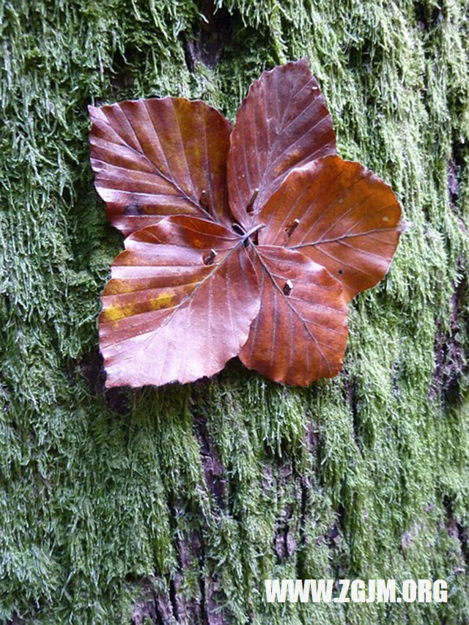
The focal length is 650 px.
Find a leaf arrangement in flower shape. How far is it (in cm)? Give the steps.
Location: (234, 234)
Endpoints: (186, 382), (289, 63)
Size in pixels = sqrt((289 - 186)^2 + (382 - 63)^2) = 335 px
Physical size: about 14.0 cm
Distance = focal length * physical size / size in pixels = 650 * 14.0 / 335 = 27.2 cm
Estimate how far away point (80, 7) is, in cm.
25.9
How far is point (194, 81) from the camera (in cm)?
27.6
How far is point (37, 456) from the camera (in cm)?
27.0
